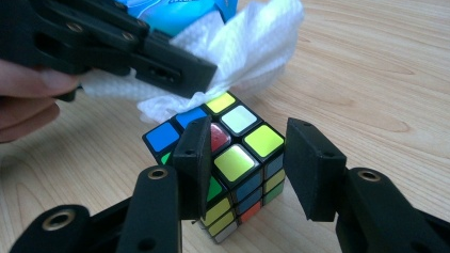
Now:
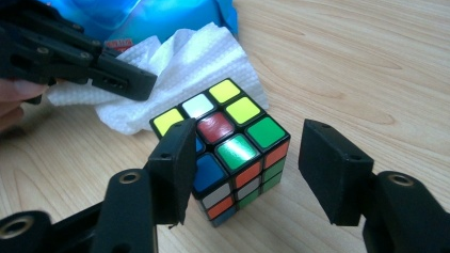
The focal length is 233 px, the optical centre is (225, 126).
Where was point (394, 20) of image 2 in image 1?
[402, 25]
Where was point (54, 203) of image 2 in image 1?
hidden
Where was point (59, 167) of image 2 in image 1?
[61, 180]
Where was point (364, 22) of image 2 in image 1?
[371, 28]
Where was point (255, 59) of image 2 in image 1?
hidden
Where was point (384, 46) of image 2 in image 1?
[393, 51]
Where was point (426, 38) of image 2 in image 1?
[437, 42]
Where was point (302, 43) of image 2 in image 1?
[308, 50]
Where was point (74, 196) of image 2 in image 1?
hidden
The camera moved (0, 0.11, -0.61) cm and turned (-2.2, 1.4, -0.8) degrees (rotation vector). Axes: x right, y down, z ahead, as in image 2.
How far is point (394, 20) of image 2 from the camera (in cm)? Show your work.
In image 1: (402, 25)
Lens distortion: small
Corrected for the turn = (402, 25) rotated by (2.2, -1.4, 0.8) degrees = (398, 19)
Shift in x = 398 - 394 = 4 px, too small to triangulate
Depth ≈ 25.2 cm
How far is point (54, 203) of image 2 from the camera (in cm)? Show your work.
In image 1: hidden, so can't triangulate
Depth ≈ 16.7 cm
